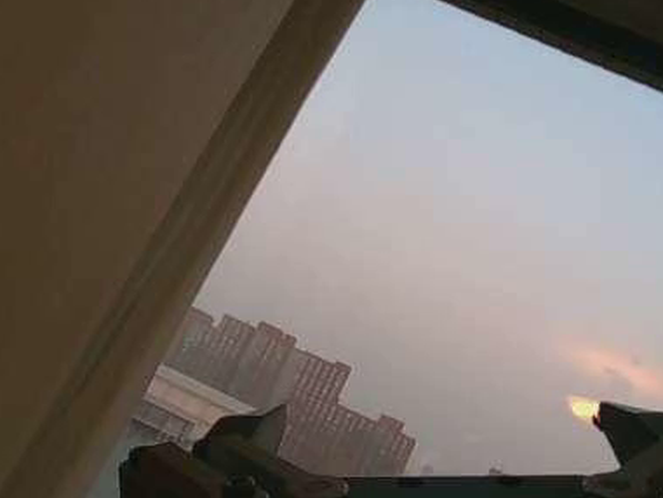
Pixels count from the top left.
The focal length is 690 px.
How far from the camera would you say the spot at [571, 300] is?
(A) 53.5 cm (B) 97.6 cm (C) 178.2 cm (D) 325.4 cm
(B)

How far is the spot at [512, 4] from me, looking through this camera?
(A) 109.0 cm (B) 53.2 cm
(A)

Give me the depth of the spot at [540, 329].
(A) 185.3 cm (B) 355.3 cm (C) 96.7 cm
(C)

